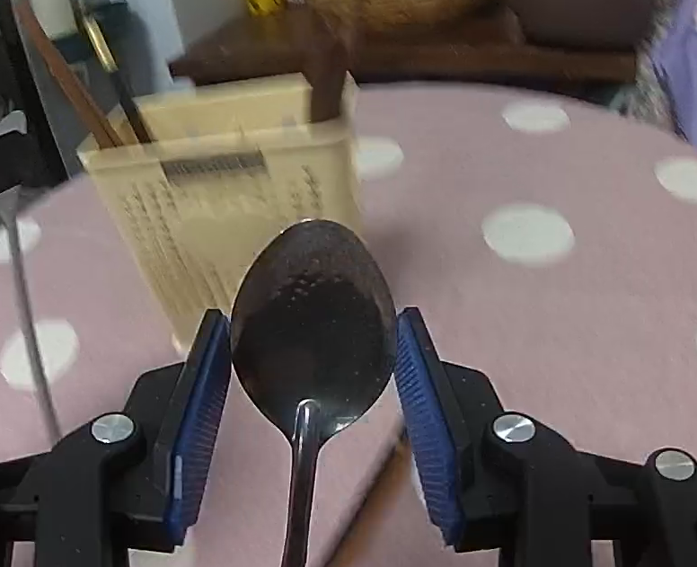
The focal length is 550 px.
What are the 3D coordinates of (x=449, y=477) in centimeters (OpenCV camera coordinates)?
(1.5, 2.9, 7.8)

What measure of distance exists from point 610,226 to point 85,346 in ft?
1.325

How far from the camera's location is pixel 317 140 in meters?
0.242

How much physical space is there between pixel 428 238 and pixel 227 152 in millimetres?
208

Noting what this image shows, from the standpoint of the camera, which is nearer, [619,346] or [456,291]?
[619,346]

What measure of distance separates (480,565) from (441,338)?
0.491 ft

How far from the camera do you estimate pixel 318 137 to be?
241 millimetres

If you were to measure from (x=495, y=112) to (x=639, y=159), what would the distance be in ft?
0.560

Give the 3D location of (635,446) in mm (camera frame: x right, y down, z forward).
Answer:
(153, 93, 260)

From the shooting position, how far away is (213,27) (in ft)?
3.318

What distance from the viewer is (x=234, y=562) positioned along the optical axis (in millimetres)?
246

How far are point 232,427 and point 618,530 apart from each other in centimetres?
26.7

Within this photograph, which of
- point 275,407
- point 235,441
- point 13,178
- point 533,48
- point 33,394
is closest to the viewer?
point 275,407

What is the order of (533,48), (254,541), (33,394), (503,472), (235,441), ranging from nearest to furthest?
(503,472)
(254,541)
(235,441)
(33,394)
(533,48)

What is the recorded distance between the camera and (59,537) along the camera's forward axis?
5.8cm

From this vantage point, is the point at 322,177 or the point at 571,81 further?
the point at 571,81

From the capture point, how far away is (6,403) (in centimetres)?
33.4

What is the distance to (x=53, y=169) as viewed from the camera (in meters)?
0.901

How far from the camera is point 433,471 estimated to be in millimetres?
85

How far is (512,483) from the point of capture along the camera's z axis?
7.6 cm

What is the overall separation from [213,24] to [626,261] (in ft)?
3.118

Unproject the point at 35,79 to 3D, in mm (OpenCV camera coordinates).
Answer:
(-545, -336, 800)

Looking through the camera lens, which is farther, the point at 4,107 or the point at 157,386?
the point at 4,107
